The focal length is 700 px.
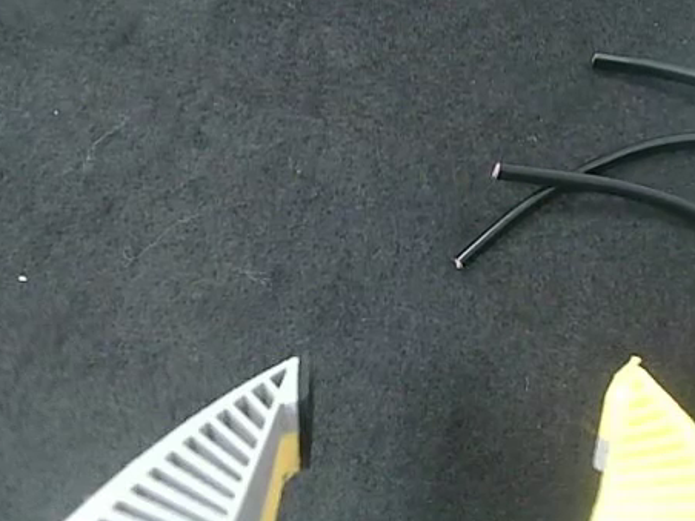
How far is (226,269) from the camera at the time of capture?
195 millimetres

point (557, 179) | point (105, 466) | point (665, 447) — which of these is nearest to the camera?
point (665, 447)

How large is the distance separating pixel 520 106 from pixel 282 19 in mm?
79

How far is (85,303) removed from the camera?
192 millimetres

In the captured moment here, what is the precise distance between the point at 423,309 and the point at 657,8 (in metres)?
0.125

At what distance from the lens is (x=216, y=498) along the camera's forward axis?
3.58 inches

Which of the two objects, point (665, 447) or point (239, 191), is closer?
point (665, 447)

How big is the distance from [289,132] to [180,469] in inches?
5.15

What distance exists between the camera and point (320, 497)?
0.576 feet

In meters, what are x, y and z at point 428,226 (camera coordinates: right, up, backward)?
(0.023, 0.010, -0.199)

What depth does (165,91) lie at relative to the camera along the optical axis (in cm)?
21.3

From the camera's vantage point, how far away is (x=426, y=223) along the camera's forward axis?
0.199m

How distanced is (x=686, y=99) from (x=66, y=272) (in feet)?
0.619

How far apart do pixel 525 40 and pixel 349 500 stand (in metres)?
0.146

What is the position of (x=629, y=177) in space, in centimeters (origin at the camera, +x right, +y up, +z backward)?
(8.2, 2.4, -20.4)

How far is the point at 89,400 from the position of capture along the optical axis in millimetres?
184

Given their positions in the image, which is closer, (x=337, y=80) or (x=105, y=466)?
(x=105, y=466)

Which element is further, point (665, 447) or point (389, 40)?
point (389, 40)

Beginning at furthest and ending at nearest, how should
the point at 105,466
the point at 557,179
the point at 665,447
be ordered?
the point at 557,179 → the point at 105,466 → the point at 665,447

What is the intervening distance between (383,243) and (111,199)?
8.0 centimetres

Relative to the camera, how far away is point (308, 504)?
0.574 ft

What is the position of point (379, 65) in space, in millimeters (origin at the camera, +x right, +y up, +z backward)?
(10, 60, -216)

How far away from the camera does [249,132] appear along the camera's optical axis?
0.684ft
